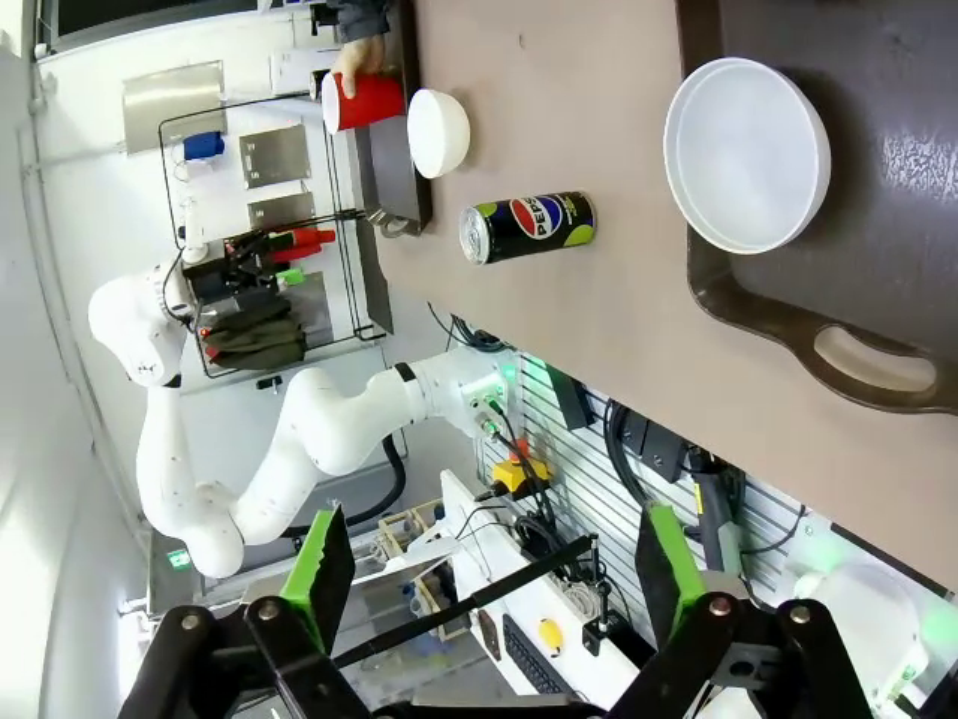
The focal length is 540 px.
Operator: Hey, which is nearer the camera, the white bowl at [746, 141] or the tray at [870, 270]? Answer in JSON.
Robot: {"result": "tray"}
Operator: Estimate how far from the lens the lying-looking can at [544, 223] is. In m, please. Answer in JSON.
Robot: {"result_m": 0.452}
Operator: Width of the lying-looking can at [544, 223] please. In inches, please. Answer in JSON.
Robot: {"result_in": 1.9}
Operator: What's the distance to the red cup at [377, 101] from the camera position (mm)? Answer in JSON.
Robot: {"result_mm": 743}
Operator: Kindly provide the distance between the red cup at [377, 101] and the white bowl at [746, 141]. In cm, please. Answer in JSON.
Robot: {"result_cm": 60.7}
